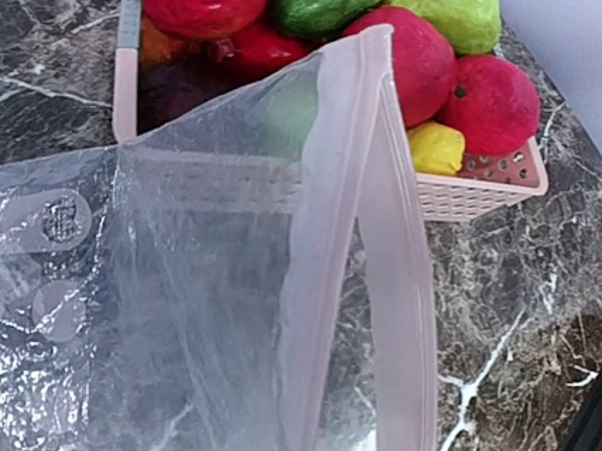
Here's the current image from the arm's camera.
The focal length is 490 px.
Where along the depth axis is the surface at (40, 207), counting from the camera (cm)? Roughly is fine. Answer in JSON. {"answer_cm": 24}
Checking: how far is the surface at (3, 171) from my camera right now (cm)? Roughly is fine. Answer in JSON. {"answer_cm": 25}
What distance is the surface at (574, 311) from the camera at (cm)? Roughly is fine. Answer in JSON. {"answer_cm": 42}
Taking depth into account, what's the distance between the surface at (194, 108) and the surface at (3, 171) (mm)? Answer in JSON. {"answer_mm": 124}
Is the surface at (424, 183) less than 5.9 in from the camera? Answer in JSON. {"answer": false}
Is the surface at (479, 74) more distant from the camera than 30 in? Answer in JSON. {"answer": false}
